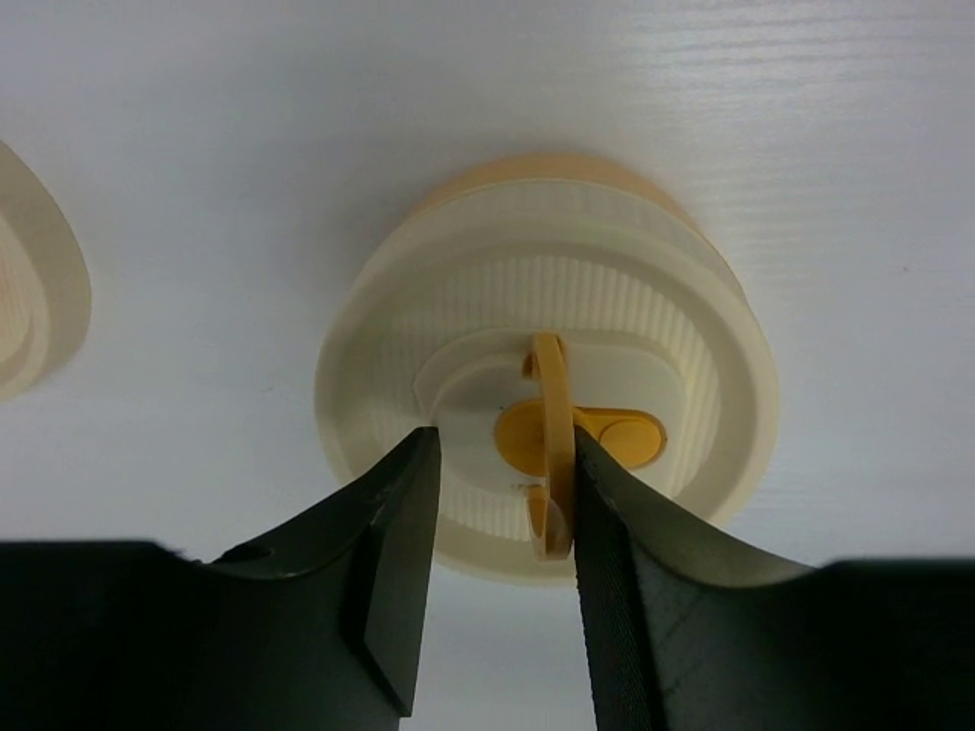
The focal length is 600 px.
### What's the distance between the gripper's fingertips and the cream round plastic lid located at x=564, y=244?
approximately 0.052 metres

